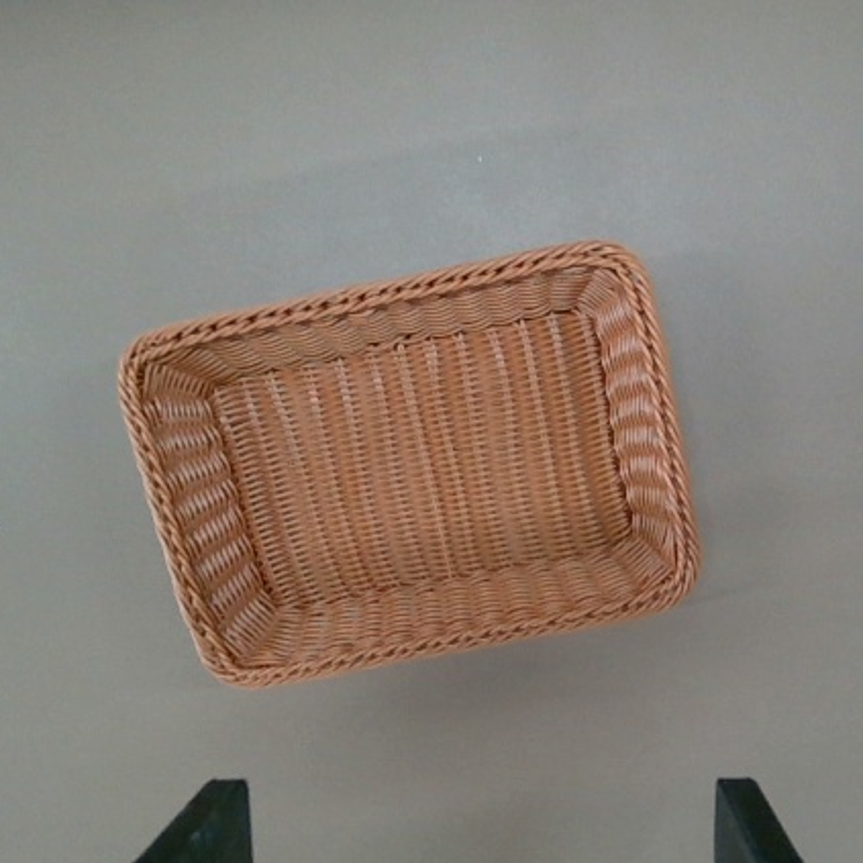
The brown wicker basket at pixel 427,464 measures 24 cm across.
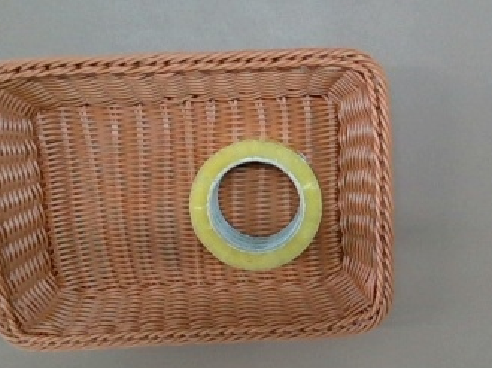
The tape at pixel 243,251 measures 11 cm across.
